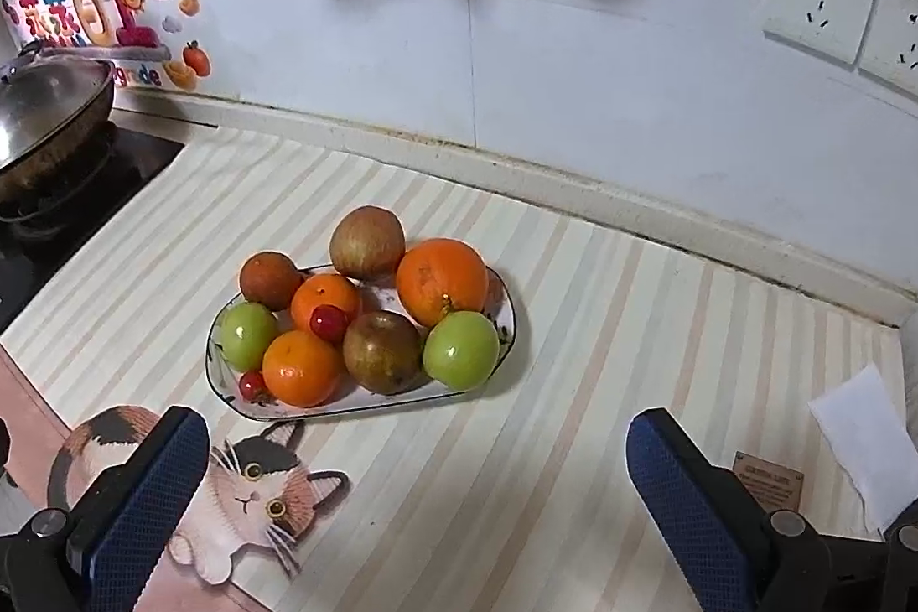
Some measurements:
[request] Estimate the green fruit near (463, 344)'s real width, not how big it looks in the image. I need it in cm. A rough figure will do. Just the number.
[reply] 5
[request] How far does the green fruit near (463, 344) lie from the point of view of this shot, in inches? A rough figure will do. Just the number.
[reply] 15
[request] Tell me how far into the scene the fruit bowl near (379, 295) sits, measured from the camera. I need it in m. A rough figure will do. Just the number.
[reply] 0.49
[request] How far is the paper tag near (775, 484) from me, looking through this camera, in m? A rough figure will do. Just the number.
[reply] 0.33
